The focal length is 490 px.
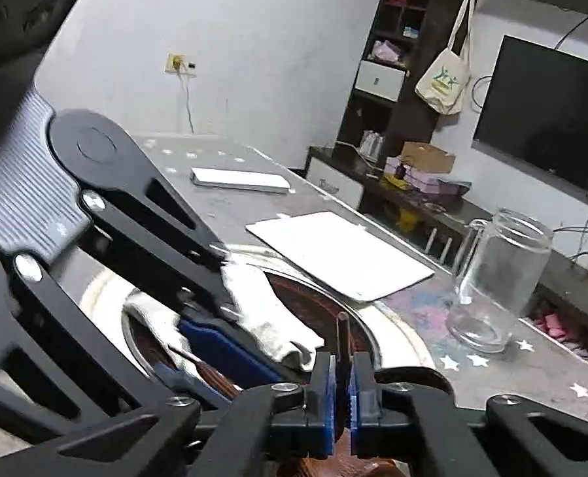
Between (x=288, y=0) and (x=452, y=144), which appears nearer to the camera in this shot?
(x=288, y=0)

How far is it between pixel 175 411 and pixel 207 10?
227.8 cm

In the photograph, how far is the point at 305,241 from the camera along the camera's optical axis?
63.7 cm

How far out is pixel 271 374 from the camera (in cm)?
18.2

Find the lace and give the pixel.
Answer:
(342,333)

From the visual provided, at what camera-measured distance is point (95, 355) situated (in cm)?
12.3

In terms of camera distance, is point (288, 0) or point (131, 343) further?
point (288, 0)

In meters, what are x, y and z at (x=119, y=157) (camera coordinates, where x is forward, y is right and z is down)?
(0.188, -0.071, -0.032)

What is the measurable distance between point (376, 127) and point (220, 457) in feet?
9.389

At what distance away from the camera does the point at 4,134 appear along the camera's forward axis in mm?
146

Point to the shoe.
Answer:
(344, 474)

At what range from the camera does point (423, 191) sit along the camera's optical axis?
246.4 centimetres

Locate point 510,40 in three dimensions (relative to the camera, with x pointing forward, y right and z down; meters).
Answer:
(2.246, 1.117, -1.055)

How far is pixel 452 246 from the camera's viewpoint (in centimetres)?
217.8

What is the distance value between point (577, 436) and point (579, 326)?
196.8 cm

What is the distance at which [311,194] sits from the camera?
826 millimetres

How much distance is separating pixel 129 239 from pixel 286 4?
240.3 cm

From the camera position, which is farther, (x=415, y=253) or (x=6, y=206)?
(x=415, y=253)

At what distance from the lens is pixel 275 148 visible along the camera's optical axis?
104.62 inches
